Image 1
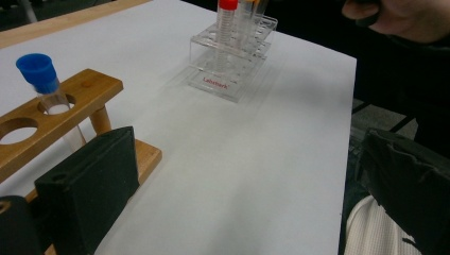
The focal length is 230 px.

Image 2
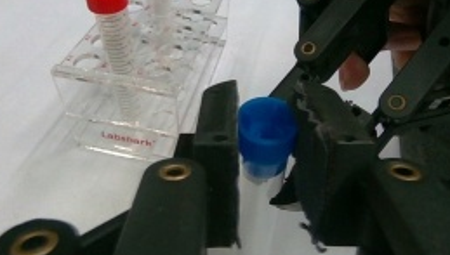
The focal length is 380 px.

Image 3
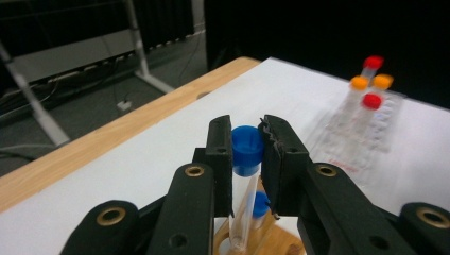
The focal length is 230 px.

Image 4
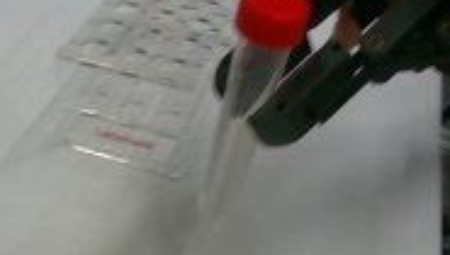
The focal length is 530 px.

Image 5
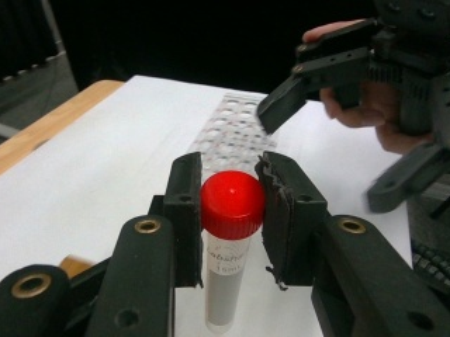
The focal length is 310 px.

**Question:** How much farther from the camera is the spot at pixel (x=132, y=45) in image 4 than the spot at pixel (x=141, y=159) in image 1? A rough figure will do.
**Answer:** 81 mm

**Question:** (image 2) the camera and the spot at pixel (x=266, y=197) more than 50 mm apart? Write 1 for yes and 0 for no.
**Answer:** 1

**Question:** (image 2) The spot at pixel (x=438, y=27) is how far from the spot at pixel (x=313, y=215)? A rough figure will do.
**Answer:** 77 mm

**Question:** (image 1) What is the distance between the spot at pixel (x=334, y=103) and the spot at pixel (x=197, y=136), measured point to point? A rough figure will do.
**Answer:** 229 mm

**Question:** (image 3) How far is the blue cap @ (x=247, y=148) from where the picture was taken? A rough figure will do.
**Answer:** 93 mm

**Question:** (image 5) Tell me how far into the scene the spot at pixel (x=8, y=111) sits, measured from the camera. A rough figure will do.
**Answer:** 1735 mm

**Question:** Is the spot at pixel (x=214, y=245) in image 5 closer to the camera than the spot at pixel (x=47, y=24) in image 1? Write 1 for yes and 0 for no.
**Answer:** 1

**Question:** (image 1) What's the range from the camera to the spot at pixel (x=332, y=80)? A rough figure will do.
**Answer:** 415 mm

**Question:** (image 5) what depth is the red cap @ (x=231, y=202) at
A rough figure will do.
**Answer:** 92 mm

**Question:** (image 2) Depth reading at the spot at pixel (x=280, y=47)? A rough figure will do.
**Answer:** 373 mm

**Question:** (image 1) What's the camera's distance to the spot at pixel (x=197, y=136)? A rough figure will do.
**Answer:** 272 mm

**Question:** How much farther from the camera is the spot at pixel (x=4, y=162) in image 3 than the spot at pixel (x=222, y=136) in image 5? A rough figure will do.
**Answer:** 722 mm

